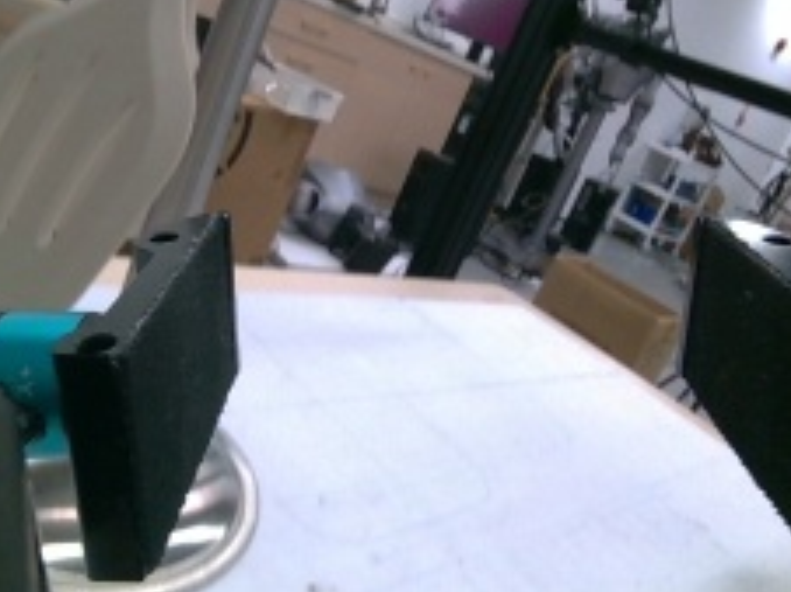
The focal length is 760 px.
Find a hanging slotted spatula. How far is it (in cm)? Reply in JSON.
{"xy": [68, 148], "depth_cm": 21.2}
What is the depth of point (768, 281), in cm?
8.2
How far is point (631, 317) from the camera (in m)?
2.304
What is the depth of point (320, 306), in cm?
57.5
